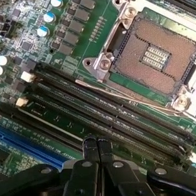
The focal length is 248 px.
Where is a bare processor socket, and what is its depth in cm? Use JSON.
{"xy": [157, 53], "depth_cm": 20.1}
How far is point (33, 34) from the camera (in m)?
0.209
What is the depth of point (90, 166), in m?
0.106
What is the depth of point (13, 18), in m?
0.209
